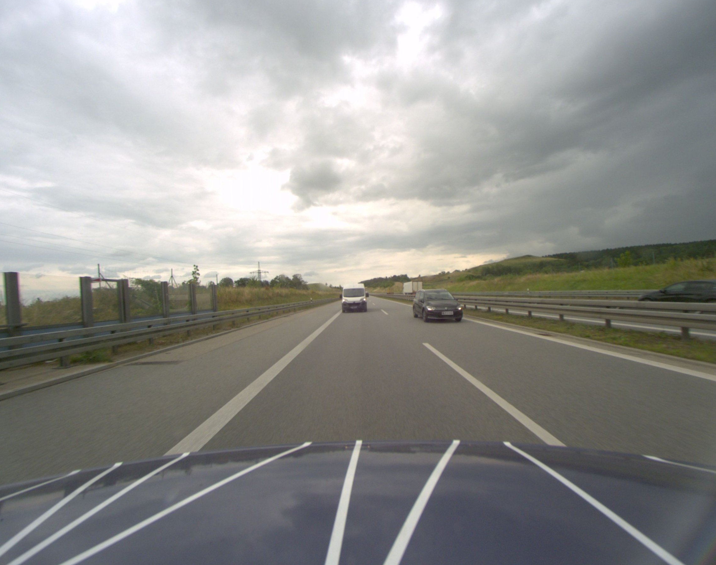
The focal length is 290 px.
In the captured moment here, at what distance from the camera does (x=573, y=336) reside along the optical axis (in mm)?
8939

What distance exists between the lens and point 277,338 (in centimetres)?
1121

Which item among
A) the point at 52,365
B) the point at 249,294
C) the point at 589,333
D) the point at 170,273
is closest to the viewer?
the point at 52,365

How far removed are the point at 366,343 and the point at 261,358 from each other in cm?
331

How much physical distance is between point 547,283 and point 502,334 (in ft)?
114

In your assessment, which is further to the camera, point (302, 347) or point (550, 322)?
point (550, 322)

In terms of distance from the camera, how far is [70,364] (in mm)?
6792

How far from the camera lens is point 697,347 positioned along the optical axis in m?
6.41

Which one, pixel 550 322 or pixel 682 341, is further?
pixel 550 322

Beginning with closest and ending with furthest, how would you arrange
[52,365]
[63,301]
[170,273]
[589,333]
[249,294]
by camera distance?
[52,365] < [589,333] < [63,301] < [170,273] < [249,294]

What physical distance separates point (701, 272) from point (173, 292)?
3697 cm

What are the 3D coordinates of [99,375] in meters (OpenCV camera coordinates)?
(-5.75, 2.08, 6.34)

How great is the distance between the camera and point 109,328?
29.7ft

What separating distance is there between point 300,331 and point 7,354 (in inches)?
340

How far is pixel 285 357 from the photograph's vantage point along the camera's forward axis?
770 centimetres

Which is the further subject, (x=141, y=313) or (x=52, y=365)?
(x=141, y=313)

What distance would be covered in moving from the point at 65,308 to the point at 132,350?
4611 mm

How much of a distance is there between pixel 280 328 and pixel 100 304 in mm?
7487

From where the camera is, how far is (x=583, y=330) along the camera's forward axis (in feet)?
30.8

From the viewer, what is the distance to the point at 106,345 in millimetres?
7205

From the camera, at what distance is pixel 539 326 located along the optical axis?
11.2 m

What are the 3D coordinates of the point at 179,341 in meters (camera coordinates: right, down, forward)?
(-6.61, 2.21, 10.58)

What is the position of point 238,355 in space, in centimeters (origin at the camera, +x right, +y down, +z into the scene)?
(-347, 211, 824)
